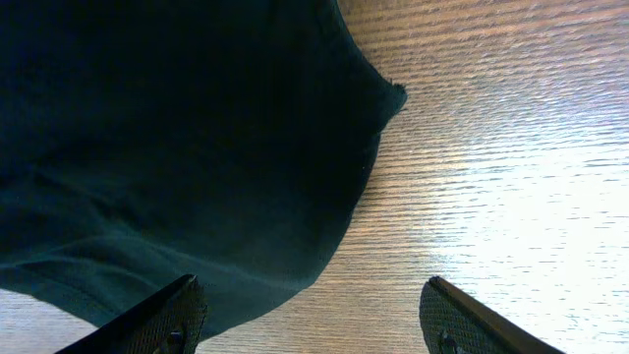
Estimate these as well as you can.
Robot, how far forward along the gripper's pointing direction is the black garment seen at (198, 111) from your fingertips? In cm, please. 4.3
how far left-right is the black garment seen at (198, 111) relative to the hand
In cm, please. 4.1 left
